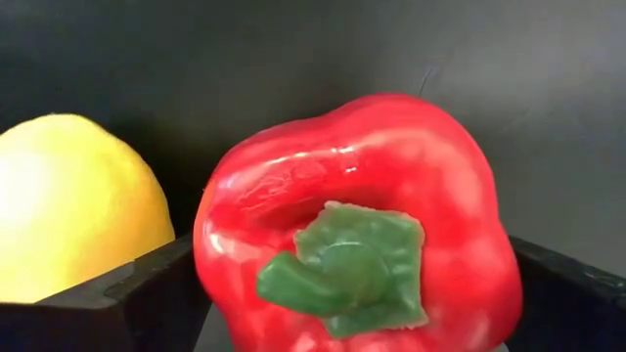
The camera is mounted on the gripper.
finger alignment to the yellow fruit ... Left: 8.1cm, up: 1.9cm
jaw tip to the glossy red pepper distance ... 4.3cm
